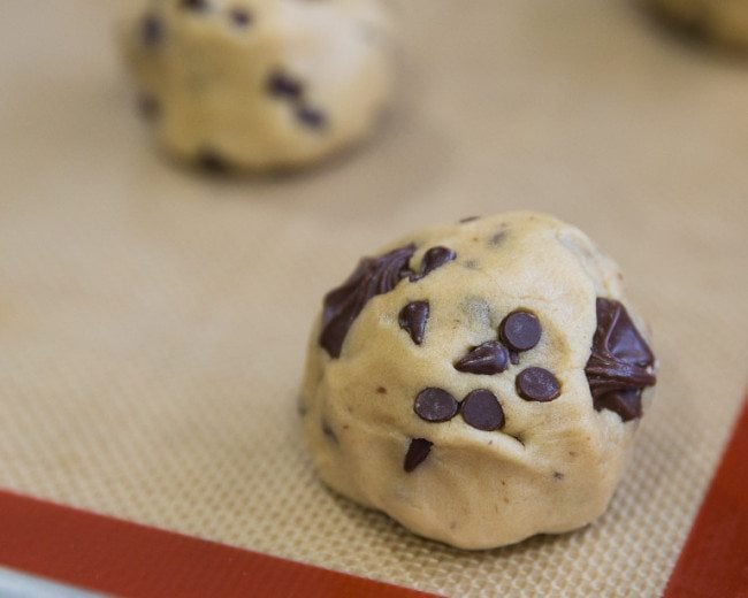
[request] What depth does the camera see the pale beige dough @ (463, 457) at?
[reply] ~21.7cm
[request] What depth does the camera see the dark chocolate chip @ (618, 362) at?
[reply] ~22.1cm
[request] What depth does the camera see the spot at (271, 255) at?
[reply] ~29.4cm
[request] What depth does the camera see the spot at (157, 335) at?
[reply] ~27.7cm
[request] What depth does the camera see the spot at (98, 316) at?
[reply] ~28.1cm
